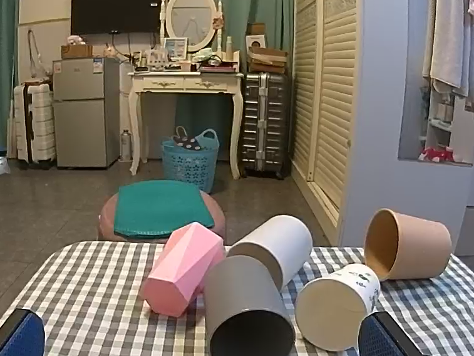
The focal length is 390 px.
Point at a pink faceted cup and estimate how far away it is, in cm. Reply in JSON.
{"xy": [183, 277], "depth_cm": 36.7}
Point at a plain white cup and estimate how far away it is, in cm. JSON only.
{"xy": [277, 249], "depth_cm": 38.5}
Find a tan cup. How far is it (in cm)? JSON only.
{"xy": [409, 246], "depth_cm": 38.5}
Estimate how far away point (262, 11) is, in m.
2.586
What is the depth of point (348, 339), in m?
0.308
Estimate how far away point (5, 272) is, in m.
1.369
